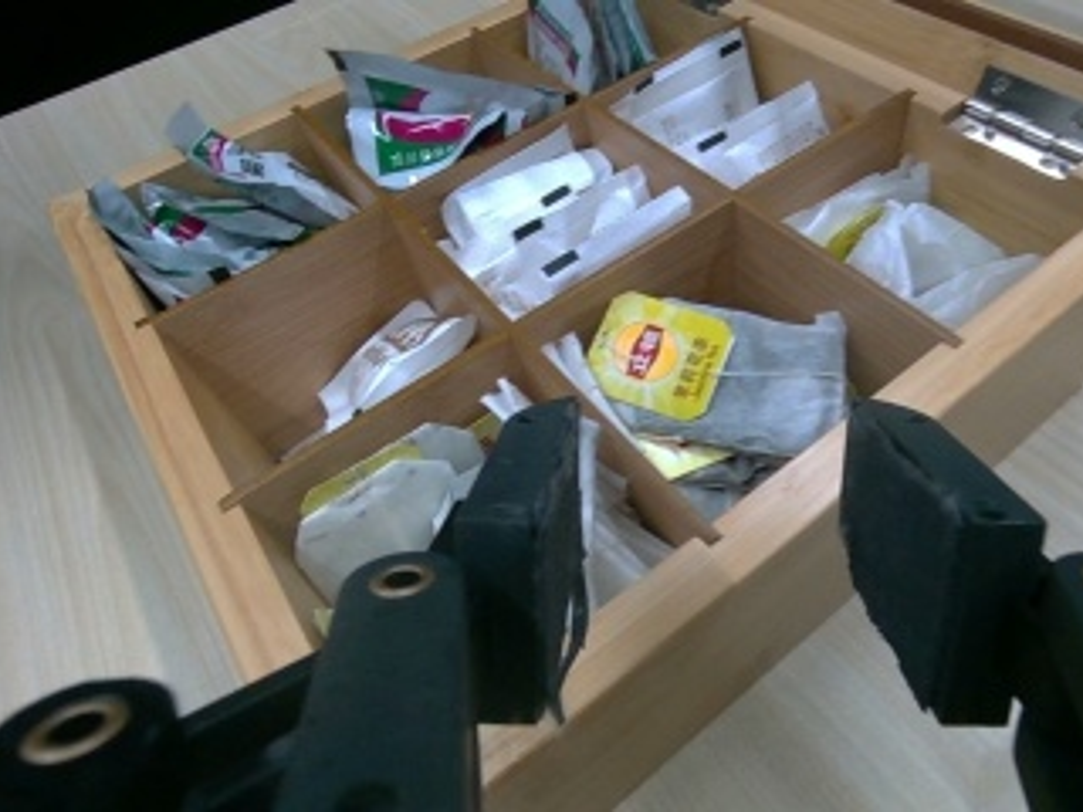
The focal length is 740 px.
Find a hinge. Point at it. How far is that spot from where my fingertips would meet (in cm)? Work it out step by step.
Where the fingertips would meet: pixel (706, 448), depth ≈ 11.2 cm
Hinge: pixel (1020, 120), depth ≈ 20.4 cm
Forward = object depth − fingertip depth = 20.4 − 11.2 = 9.2 cm
Right of the fingertips ≈ 9.5 cm
Down from the fingertips ≈ -8.6 cm
Total distance = √(forward² + right² + down²) = √(9.2² + 9.5² + (-8.6)²) = 15.8 cm
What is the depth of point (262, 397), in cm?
21.9
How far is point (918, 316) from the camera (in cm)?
16.3
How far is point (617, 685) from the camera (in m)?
0.12
